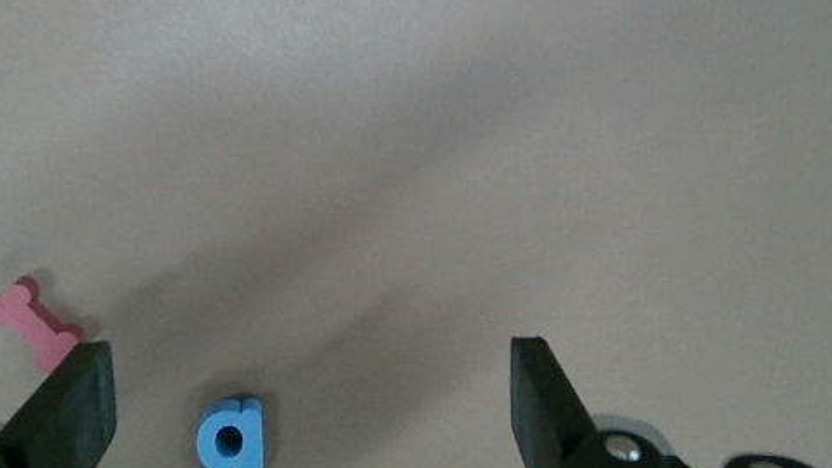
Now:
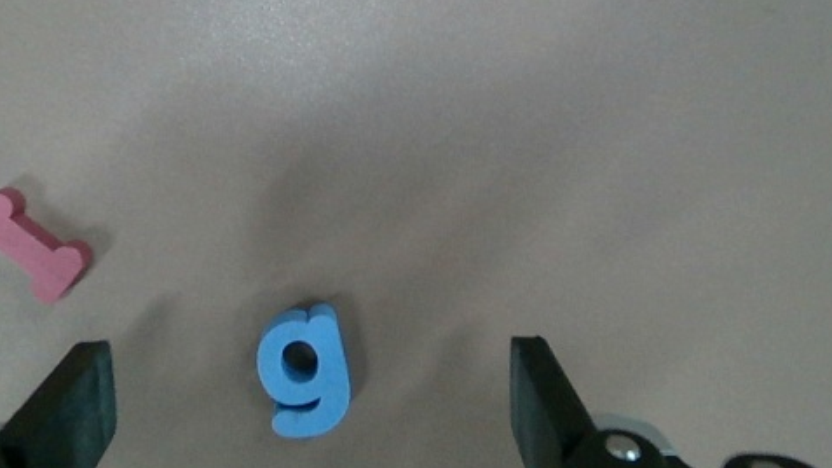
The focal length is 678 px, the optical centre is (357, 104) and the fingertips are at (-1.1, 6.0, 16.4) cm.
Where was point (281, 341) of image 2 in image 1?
[217, 425]
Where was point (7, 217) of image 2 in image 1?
[25, 304]
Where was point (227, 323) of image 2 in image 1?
[179, 401]
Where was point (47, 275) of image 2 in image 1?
[48, 351]
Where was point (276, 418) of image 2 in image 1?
out of view
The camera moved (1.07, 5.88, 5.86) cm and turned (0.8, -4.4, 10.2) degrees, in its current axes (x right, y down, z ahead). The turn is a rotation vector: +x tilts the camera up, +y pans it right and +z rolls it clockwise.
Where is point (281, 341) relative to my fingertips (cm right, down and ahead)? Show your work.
Match in image 1: (217, 425)
Lens distortion: small
Corrected for the turn = (217, 425) rotated by (-0.8, 4.4, -10.2) degrees = (329, 449)
Parallax in y = 449 − 341 = 108 px
Pixels from centre = 449 − 104 = 345 px
Depth = (focal length × move down − pixels from centre × move ahead) / parallax = (678 × 5.88 − 345 × 5.86) / 108 = (3986.64 − 2021.7) / 108 = 1964.94 / 108 = 18.2 cm
Right of the camera = (x − centre x) × depth / focal length = (281 − 357) × 18.2 / 678 = -2.0 cm
Down from the camera = (y − centre y) × depth / focal length = (341 − 104) × 18.2 / 678 = 6.4 cm
From the fingertips = (right, down, depth) − fingertips = (-2.0, 6.4, 18.2) − (-1.1, 6.0, 16.4) = (-0.9, 0.4, 1.8) cm
Between the fingers? no
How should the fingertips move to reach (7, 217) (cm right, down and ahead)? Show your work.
Match in image 1: (25, 304)
Lens distortion: small
Corrected for the turn = (25, 304) rotated by (-0.8, 4.4, -10.2) degrees = (125, 358)
Parallax in y = 358 − 217 = 141 px
Pixels from centre = 358 − 104 = 254 px
Depth = (focal length × move down − pixels from centre × move ahead) / parallax = (678 × 5.88 − 254 × 5.86) / 141 = (3986.64 − 1488.44) / 141 = 2498.2 / 141 = 17.7 cm
Right of the camera = (x − centre x) × depth / focal length = (7 − 357) × 17.7 / 678 = -9.1 cm
Down from the camera = (y − centre y) × depth / focal length = (217 − 104) × 17.7 / 678 = 2.9 cm
From the fingertips = (right, down, depth) − fingertips = (-9.1, 2.9, 17.7) − (-1.1, 6.0, 16.4) = (-8.0, -3.1, 1.3) cm
Between the fingers? no
